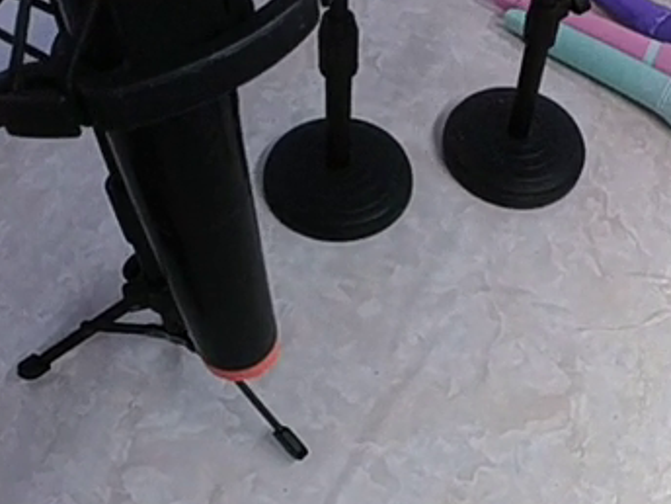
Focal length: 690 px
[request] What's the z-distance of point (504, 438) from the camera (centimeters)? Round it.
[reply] Depth: 40 centimeters.
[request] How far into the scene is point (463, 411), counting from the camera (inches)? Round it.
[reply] Around 16 inches.
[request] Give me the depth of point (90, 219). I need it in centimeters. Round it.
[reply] Close to 49 centimeters.
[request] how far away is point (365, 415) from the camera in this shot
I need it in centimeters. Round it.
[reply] 41 centimeters, roughly.
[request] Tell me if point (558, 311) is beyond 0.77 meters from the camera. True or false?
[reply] false
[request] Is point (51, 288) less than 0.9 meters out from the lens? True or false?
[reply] true
